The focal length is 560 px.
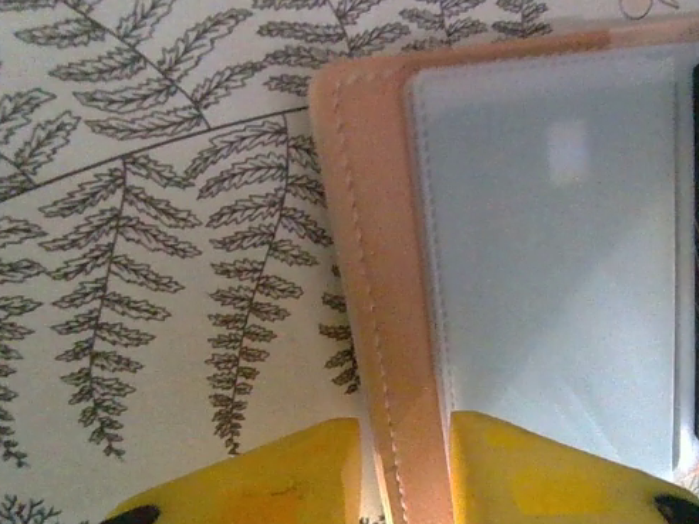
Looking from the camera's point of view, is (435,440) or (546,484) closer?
(546,484)

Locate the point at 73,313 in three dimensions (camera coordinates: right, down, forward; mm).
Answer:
(-40, 7, 84)

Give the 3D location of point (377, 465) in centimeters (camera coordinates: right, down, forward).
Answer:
(0.5, 3.7, 10.3)

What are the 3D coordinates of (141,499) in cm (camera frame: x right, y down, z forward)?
(-2.5, 2.9, 7.0)

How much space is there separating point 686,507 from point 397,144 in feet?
0.210

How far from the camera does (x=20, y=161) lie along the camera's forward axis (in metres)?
0.078

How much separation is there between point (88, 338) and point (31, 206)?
21mm

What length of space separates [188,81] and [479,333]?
6.5 cm

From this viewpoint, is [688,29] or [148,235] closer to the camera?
[148,235]

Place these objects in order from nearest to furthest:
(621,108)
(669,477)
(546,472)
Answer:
1. (546,472)
2. (621,108)
3. (669,477)

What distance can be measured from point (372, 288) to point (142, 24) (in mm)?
53

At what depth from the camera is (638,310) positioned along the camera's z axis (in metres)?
0.112

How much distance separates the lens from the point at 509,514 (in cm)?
6.1

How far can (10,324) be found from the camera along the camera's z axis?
0.082m

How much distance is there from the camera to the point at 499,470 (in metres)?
0.071

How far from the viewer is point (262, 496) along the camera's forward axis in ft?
0.245

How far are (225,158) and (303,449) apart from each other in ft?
0.147

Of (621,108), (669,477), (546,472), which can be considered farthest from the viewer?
(669,477)

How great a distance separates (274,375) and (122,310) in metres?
0.026

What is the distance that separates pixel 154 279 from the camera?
8.6 centimetres

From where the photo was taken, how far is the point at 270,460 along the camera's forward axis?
7.7 centimetres

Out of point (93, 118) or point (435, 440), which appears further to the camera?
point (435, 440)

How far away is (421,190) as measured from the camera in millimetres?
94
